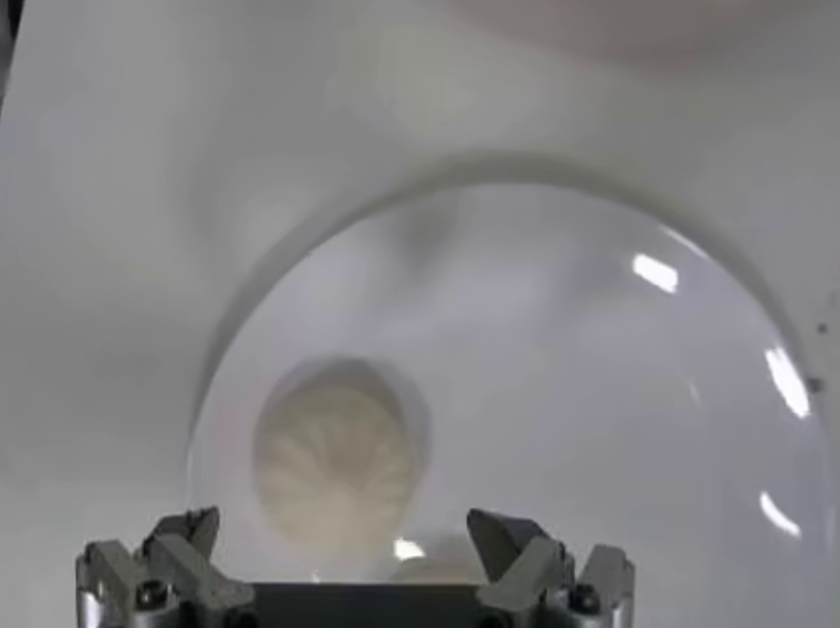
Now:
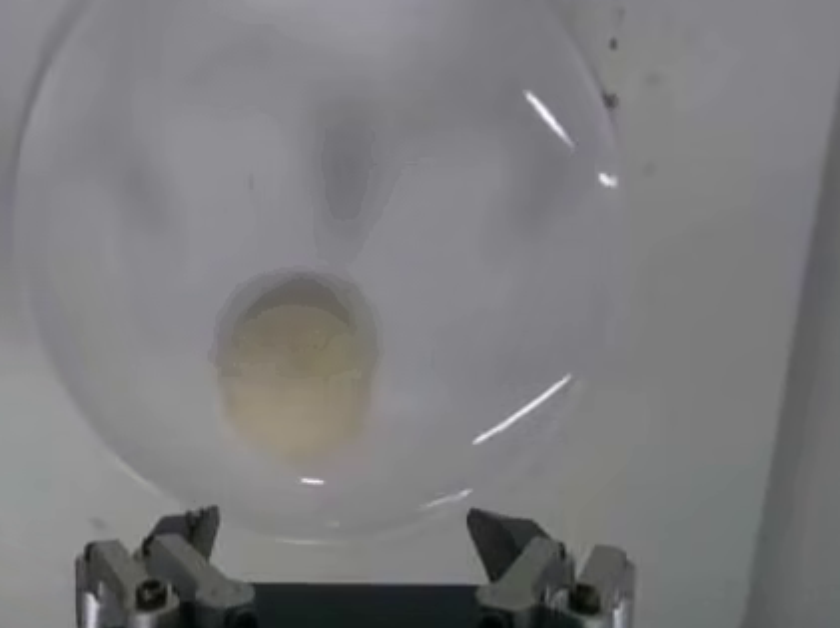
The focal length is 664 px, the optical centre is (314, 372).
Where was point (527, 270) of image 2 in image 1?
[709, 554]
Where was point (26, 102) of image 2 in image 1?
[216, 335]
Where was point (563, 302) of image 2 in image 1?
[748, 594]
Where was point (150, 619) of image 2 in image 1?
on the gripper
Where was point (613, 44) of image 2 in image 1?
[822, 329]
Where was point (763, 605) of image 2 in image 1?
out of view
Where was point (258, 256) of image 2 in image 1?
[418, 507]
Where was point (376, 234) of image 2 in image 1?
[544, 497]
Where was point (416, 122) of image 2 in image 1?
[598, 389]
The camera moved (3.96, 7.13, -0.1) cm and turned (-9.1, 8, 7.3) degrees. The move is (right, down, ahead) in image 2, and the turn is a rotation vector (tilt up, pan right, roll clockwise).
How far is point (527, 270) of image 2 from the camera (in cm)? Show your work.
Match in image 1: (709, 554)
Lens distortion: small
With the camera's turn undone = (709, 554) rotated by (9.1, -8, -7.3) degrees = (596, 395)
Shift in y = 395 − 270 = 125 px
Pixels from centre = 395 − 372 = 23 px
Depth = (focal length × move down − pixels from centre × move ahead) ÷ shift = (664 × 7.13 − 23 × (-0.1)) ÷ 125 = (4734.32 − (-2.3)) ÷ 125 = 4736.62 ÷ 125 = 37.9 cm
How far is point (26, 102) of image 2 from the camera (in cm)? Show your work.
Match in image 1: (216, 335)
Lens distortion: small
With the camera's turn undone = (216, 335) rotated by (9.1, -8, -7.3) degrees = (104, 244)
Shift in y = 244 − 102 = 142 px
Pixels from centre = 244 − 372 = -128 px
Depth = (focal length × move down − pixels from centre × move ahead) ÷ shift = (664 × 7.13 − (-128) × (-0.1)) ÷ 142 = (4734.32 − 12.8) ÷ 142 = 4721.52 ÷ 142 = 33.3 cm
